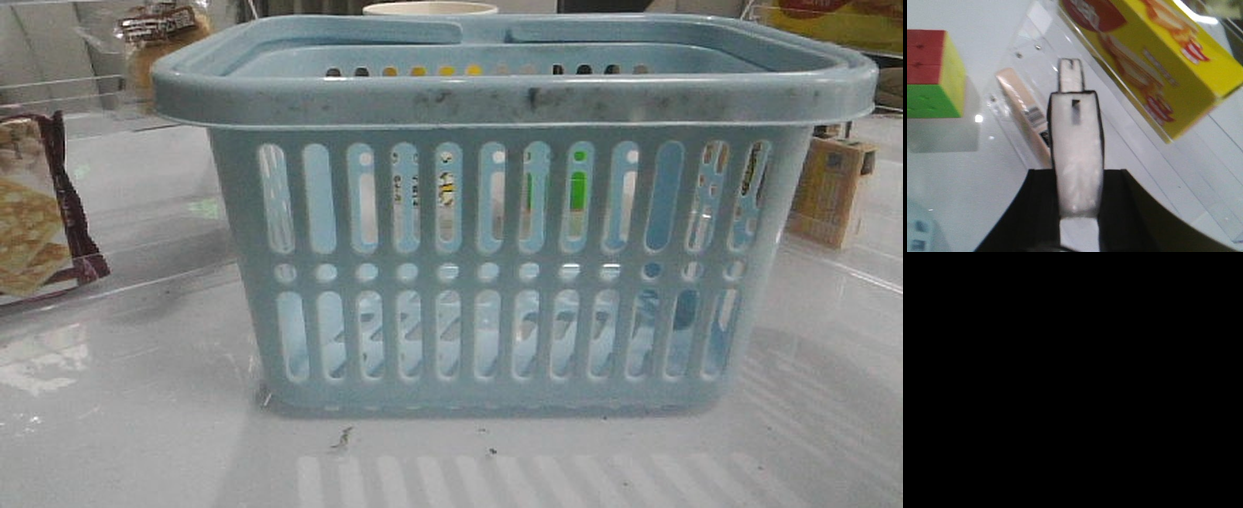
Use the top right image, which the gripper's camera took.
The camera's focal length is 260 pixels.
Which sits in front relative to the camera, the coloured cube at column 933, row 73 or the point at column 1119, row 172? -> Closer: the point at column 1119, row 172
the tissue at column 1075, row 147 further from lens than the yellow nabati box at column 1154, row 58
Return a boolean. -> false
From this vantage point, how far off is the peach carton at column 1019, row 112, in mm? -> That's 321 millimetres.
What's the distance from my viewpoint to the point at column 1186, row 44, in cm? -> The camera is 19.5 centimetres from the point at column 1186, row 44.
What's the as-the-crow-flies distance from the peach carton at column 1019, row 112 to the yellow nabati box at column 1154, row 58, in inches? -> Roughly 6.9 inches in a straight line.
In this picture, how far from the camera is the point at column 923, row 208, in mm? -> About 338 millimetres.
